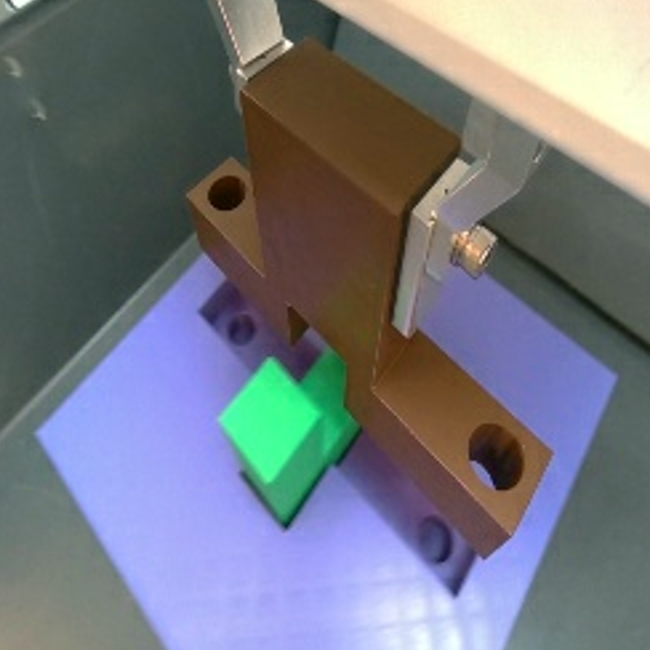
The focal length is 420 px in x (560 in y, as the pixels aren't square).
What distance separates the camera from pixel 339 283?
0.457ft

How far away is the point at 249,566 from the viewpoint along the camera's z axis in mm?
197

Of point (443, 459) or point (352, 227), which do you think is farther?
point (443, 459)

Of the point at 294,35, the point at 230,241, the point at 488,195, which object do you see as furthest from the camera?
the point at 294,35

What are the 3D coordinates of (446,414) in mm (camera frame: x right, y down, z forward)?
(46, 25, 159)

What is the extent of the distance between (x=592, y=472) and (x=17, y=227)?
1.245ft

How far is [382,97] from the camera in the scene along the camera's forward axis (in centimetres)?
12.4

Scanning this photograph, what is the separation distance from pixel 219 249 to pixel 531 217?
0.242 m

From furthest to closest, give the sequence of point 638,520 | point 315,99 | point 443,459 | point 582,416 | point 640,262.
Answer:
1. point 640,262
2. point 638,520
3. point 582,416
4. point 443,459
5. point 315,99

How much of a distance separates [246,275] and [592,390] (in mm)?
193

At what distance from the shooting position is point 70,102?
0.828 feet

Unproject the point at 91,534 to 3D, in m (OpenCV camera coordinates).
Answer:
(-0.144, 0.097, 0.252)

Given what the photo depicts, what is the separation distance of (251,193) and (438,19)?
5.94 inches

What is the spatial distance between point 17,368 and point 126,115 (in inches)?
5.83

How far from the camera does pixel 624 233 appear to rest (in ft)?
0.960

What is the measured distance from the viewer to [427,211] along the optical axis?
0.348 ft

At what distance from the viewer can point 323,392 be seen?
0.220 m

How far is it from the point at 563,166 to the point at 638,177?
28.4cm

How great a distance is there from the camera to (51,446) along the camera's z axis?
22.0 centimetres

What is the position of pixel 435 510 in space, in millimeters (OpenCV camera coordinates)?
(60, 75, 225)

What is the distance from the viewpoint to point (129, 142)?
28.6 cm

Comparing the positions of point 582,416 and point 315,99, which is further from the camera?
point 582,416

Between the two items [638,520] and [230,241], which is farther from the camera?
[638,520]
